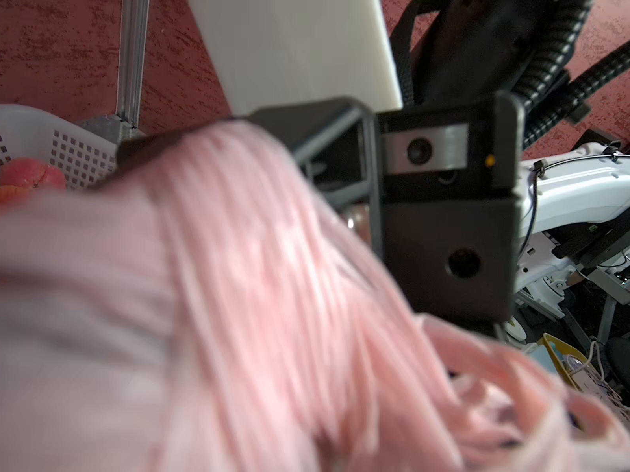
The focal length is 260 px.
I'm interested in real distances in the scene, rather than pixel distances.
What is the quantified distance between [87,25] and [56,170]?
313mm

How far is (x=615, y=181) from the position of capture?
0.681ft

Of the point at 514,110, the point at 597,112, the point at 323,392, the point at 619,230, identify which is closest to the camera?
the point at 323,392

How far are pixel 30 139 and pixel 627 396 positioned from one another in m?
1.79

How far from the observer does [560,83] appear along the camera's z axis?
3.99 inches

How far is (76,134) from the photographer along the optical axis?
409mm

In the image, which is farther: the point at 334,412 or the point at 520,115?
the point at 520,115

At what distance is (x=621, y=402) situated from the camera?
0.84m

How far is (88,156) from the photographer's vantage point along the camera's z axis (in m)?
0.42

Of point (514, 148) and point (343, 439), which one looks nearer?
point (343, 439)

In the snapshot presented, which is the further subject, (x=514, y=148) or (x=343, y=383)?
(x=514, y=148)

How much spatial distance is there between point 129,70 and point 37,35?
0.604 feet

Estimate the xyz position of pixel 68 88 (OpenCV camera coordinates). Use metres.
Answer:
(-0.479, -0.271, 0.550)

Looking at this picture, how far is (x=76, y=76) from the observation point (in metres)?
0.55

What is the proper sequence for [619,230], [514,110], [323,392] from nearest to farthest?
[323,392]
[514,110]
[619,230]

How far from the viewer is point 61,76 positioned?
1.730ft

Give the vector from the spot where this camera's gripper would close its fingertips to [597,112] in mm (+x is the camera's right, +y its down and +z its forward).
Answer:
(551, -277, 386)

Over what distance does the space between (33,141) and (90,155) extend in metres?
0.07

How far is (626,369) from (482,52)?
148.9 centimetres

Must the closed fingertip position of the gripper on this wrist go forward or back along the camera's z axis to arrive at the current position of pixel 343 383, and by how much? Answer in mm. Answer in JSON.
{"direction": "back", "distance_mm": 69}

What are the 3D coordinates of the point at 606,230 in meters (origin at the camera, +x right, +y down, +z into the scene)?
(0.278, -0.005, 0.234)

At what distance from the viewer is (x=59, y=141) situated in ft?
1.35

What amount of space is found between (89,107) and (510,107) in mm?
808

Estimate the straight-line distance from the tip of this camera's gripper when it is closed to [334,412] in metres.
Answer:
0.08

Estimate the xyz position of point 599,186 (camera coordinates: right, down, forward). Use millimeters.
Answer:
(239, -39, 206)

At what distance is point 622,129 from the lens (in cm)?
48.6
